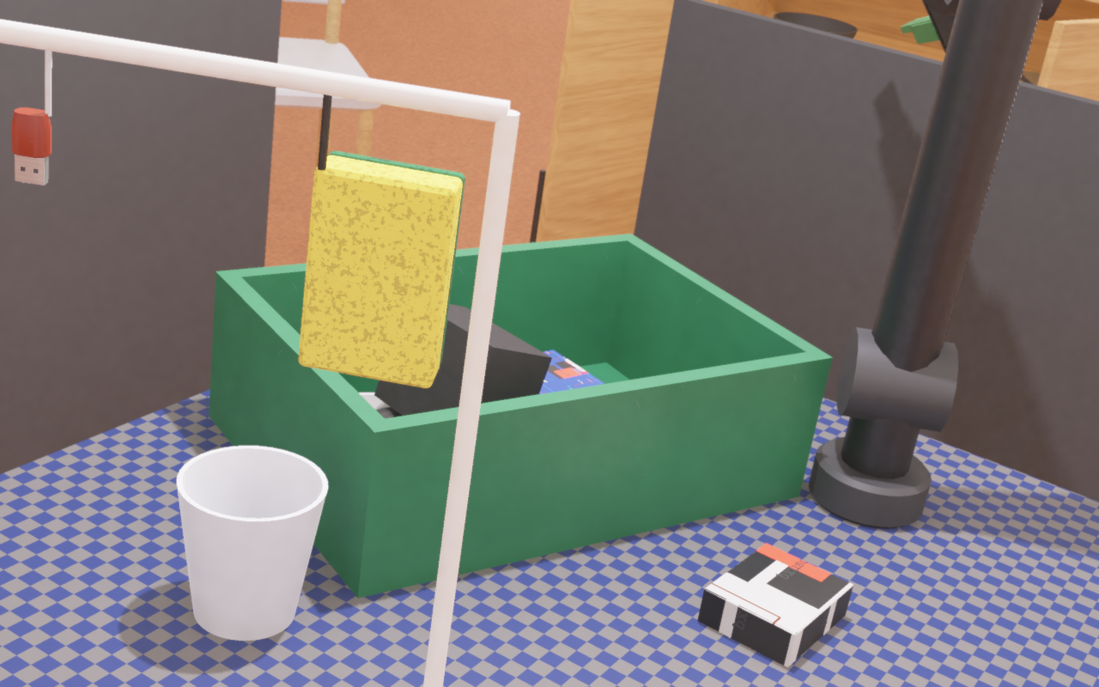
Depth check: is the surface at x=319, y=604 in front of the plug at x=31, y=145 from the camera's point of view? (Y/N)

N

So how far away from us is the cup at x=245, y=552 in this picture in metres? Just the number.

0.842

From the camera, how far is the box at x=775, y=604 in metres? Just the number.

0.948

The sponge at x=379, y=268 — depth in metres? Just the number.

0.589

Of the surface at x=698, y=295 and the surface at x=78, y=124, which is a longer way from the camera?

surface at x=78, y=124

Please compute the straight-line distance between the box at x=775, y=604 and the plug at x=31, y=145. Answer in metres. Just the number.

0.567

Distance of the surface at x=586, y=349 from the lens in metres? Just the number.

1.294

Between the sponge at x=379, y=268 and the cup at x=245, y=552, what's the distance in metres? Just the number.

0.313

